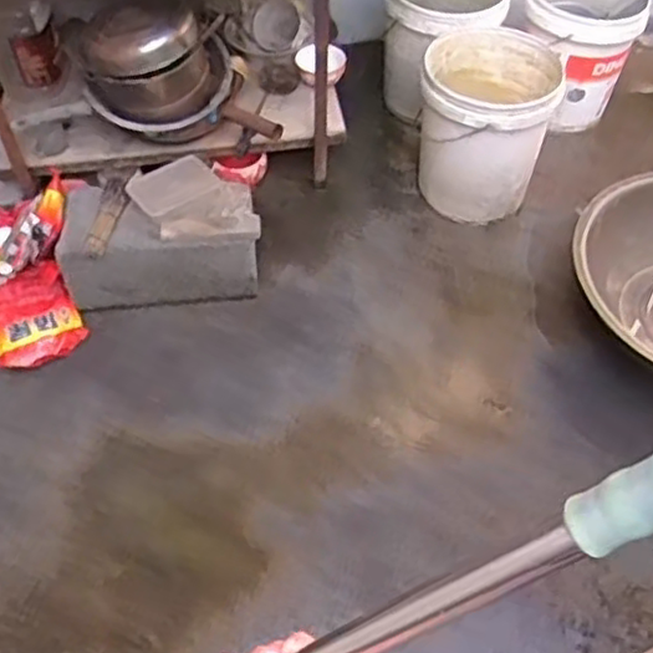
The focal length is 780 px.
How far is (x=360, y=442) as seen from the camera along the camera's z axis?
148.5cm

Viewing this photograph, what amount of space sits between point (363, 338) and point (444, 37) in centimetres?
73.2

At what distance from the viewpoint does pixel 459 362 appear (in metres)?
1.578

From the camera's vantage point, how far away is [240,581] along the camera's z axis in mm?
1346

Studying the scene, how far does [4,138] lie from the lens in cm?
161.5

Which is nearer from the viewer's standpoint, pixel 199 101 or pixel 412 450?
pixel 412 450

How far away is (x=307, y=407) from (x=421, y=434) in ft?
0.746

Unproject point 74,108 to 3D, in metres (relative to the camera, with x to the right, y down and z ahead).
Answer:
(-0.536, -0.465, 1.653)

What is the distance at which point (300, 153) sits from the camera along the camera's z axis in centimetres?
183.6

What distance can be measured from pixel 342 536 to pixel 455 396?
366 millimetres

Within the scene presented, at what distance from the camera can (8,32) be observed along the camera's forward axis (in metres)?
1.716

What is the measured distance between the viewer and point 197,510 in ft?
4.630

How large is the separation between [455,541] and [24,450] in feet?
2.639

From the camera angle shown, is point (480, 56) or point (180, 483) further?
point (480, 56)

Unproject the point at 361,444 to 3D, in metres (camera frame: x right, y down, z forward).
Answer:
(0.067, 0.221, 1.479)

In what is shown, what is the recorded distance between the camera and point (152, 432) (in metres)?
1.513

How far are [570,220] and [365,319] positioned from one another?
2.407 feet

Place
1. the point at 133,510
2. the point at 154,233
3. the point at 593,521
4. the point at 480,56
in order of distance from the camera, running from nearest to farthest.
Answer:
the point at 593,521 < the point at 133,510 < the point at 154,233 < the point at 480,56

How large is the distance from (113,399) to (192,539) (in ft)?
1.087

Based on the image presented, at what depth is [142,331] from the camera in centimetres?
163.7

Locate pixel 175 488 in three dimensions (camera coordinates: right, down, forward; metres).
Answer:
(-0.269, 0.289, 1.435)

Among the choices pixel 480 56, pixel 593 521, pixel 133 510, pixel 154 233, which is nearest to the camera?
pixel 593 521
